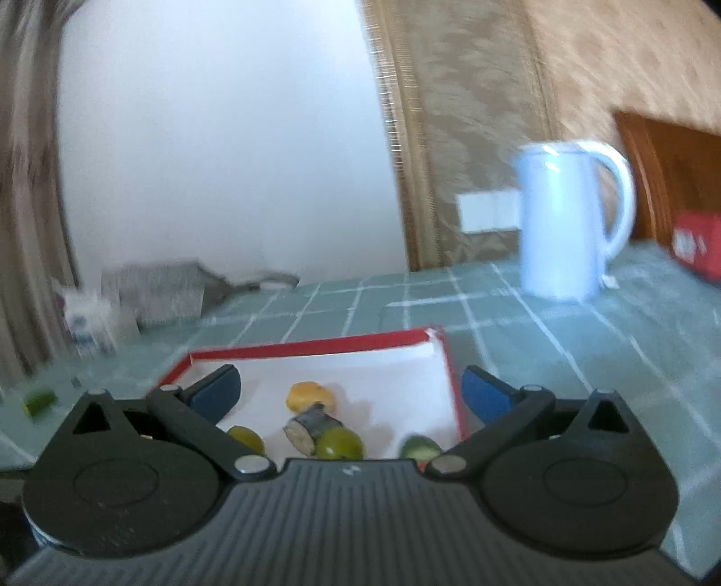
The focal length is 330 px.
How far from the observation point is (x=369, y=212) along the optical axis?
2.720ft

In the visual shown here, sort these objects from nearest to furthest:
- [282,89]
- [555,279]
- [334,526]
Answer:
[334,526] < [555,279] < [282,89]

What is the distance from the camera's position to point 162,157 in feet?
2.776

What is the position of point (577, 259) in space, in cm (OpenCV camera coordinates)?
(33.3, -4.0, 41.1)

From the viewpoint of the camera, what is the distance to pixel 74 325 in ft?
1.670

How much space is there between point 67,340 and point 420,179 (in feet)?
3.850

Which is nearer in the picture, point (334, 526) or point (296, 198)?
point (334, 526)

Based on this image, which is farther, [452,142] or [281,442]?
[452,142]

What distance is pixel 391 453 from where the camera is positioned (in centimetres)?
23.5

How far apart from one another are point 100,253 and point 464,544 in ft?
4.343

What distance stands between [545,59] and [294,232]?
822 millimetres

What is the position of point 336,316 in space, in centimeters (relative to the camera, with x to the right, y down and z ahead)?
(-2.3, 4.7, 53.8)

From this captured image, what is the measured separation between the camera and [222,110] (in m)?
0.790

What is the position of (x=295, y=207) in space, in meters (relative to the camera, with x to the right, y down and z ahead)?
(-0.142, -0.206, 0.846)

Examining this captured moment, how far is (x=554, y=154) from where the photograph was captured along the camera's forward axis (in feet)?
1.298

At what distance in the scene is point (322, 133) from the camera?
78.4 centimetres

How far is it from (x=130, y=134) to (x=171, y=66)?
255 mm

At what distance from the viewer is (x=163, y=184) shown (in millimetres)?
870

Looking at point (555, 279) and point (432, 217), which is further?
point (432, 217)

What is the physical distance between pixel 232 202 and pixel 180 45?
564mm

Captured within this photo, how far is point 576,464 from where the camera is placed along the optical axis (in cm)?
4.8

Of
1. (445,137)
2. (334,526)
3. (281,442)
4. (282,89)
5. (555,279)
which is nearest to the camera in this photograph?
(334,526)

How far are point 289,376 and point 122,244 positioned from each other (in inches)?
37.13
